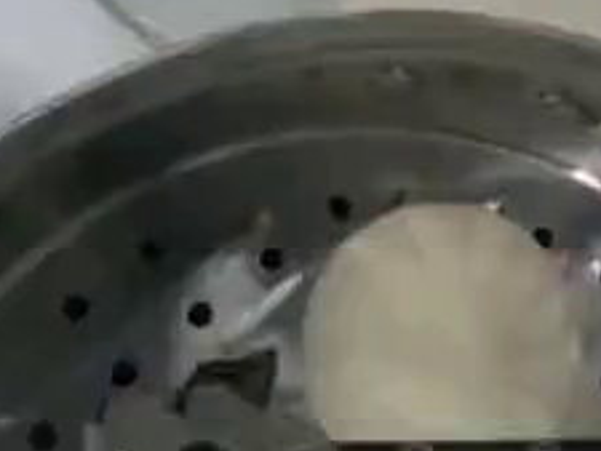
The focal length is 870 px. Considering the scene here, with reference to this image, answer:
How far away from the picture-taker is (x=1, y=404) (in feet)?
0.786

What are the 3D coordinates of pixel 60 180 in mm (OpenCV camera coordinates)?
(-56, -11, 216)

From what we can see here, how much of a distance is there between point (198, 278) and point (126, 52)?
19.9 centimetres

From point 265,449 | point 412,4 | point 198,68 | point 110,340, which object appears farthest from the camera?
point 110,340

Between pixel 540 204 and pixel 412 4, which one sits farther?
pixel 540 204

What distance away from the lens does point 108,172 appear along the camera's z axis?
0.759 feet

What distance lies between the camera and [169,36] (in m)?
0.415

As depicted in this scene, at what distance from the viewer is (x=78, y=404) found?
24.2 cm

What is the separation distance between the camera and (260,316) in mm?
250

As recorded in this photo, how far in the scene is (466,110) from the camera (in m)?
0.235

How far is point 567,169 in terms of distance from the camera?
250mm

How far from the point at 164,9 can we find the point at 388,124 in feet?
0.662

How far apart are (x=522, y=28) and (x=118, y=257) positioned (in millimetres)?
126

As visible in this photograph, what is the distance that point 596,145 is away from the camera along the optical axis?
23.1 cm

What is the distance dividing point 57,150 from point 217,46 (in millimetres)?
38

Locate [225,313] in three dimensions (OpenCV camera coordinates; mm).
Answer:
(-20, 24, 249)

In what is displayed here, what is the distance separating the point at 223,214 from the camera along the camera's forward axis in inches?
9.96

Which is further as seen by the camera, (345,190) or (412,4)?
(345,190)

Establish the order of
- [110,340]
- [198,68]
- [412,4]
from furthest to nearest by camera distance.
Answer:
1. [110,340]
2. [412,4]
3. [198,68]

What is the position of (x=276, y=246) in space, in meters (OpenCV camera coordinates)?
(-0.006, 0.006, 0.254)

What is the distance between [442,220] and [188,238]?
73 mm

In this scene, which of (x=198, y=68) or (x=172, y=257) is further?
(x=172, y=257)

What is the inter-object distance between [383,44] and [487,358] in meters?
0.078
